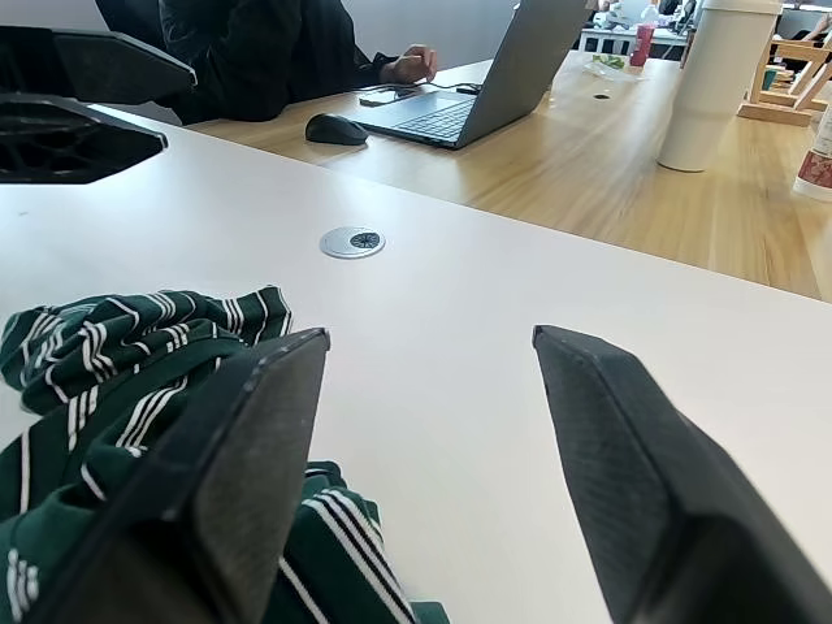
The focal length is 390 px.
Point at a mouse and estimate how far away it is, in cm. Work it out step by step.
Pixel: (336, 128)
Endpoints: (306, 127), (368, 133)
Apparent size = √((368 − 306)² + (133 − 127)²) = 62 px
Actual size ≈ 9.9 cm
Distance from the camera = focal length × actual size / apparent size = 390 × 9.9 / 62 = 62.3 cm
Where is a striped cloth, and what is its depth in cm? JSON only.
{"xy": [131, 352], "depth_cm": 21.2}
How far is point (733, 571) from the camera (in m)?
0.048
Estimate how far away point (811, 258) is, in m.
0.384
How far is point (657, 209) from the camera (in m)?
0.460
